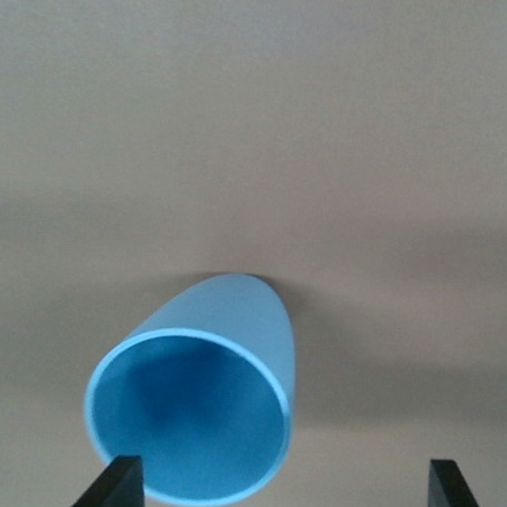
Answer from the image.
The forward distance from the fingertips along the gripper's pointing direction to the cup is 0.10m.
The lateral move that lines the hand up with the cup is 0.05m to the left.
